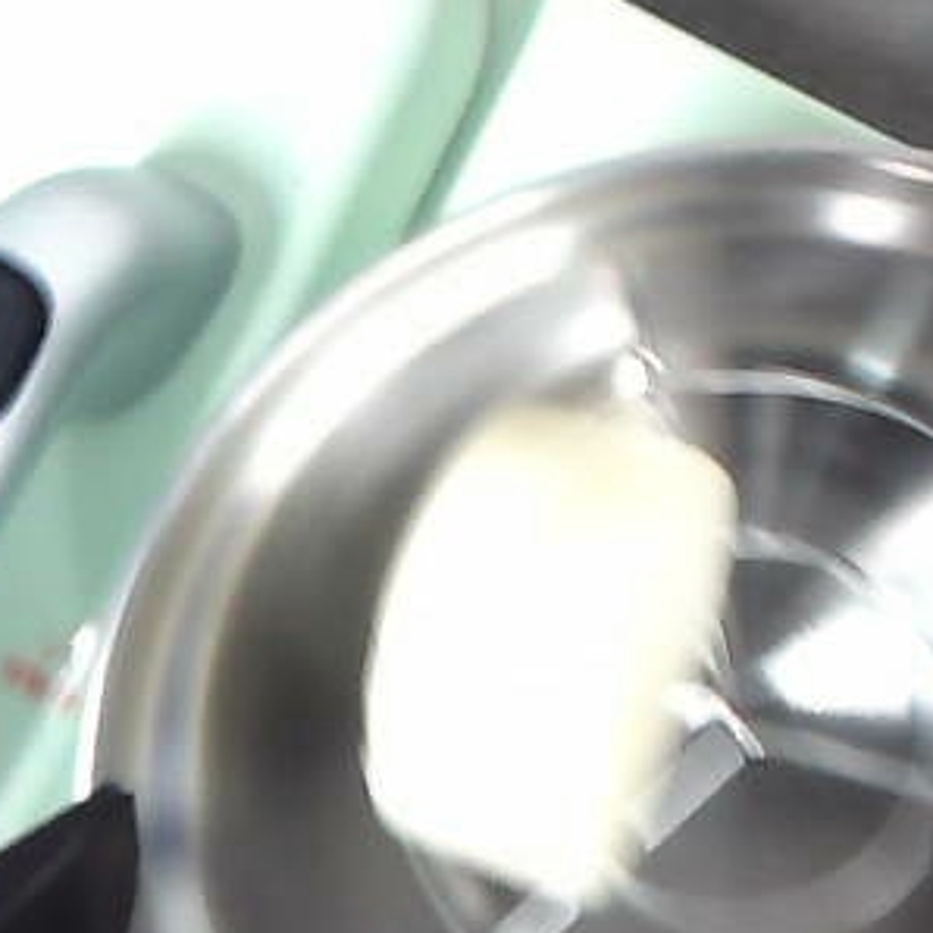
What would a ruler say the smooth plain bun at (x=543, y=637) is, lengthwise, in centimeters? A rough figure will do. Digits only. 7
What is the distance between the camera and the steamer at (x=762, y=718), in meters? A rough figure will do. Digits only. 0.20
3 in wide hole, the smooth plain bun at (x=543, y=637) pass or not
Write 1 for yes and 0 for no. 1
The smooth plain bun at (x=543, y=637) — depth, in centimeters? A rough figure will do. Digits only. 18
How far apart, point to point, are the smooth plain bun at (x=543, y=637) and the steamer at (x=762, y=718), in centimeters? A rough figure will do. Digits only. 4
